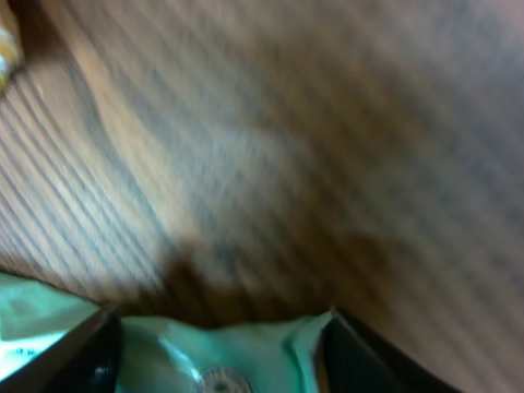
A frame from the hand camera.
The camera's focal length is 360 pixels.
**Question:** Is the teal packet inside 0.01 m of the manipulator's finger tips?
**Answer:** Nope.

